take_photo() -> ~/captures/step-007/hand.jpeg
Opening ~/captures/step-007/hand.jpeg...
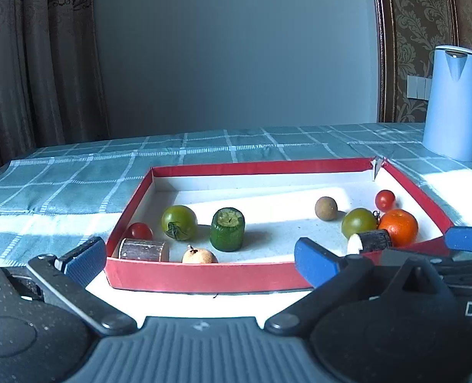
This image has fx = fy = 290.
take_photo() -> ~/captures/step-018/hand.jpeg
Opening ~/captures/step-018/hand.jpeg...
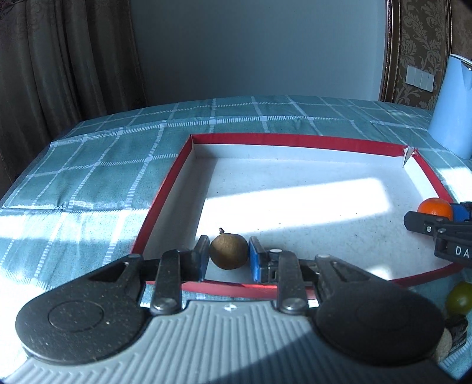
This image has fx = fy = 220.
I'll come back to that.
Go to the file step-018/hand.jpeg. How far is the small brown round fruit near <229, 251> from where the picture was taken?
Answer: Approx. 5.4 inches
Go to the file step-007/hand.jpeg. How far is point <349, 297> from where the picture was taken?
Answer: Approx. 3.1 inches
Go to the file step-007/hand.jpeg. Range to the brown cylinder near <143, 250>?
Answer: Approx. 8.1 inches
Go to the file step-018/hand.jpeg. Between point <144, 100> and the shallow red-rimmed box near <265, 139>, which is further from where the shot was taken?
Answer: Point <144, 100>
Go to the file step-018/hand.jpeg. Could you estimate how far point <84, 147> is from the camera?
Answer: Approx. 13.8 inches
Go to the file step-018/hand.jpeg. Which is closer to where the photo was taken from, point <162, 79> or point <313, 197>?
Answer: Point <313, 197>
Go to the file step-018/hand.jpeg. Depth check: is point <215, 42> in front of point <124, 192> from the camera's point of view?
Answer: No
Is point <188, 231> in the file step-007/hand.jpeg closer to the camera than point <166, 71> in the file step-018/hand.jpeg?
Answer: Yes
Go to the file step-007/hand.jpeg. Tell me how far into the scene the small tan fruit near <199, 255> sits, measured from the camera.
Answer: Approx. 8.4 inches
